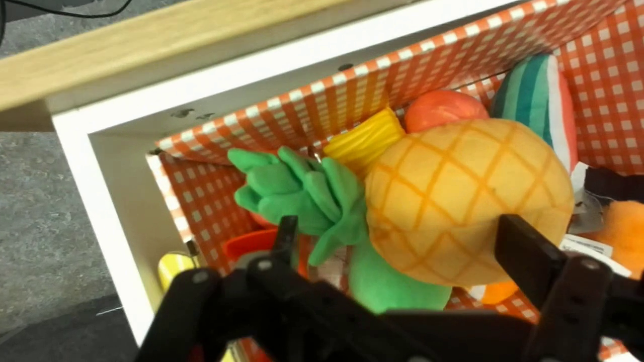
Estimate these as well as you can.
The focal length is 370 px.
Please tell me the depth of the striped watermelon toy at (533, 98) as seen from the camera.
22.0 centimetres
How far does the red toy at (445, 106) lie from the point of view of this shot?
22.3 centimetres
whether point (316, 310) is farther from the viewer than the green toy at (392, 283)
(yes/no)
No
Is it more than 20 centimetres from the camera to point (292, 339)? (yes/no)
No
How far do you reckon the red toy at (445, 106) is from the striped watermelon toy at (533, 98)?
5.1 centimetres
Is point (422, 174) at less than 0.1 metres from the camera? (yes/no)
No
